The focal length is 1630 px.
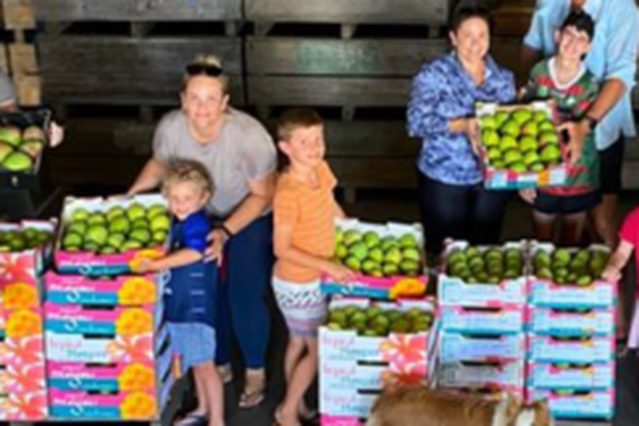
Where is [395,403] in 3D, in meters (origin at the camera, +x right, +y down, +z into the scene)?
(0.35, 0.88, 7.55)

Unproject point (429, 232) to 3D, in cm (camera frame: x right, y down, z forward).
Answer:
(60, 11, 886)

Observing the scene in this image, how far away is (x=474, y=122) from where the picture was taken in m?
8.32

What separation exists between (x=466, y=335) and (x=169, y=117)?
1892 millimetres

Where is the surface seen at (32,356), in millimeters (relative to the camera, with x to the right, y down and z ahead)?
(-1409, 706, 8242)

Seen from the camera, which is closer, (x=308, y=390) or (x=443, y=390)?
(x=443, y=390)

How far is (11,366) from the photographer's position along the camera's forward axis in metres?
8.27

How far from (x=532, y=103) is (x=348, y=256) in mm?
1217

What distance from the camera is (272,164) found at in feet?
27.4

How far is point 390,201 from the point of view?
37.9 feet

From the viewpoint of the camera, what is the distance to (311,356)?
27.3 ft

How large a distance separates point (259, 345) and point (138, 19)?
3.05 m

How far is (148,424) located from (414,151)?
3275mm

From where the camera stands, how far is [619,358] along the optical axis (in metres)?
9.27

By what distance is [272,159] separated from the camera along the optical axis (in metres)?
8.38

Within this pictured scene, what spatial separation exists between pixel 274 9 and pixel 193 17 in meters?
0.54

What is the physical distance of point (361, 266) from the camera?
8129mm

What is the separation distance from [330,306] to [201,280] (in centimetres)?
68

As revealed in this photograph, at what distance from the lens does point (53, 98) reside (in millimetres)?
11145
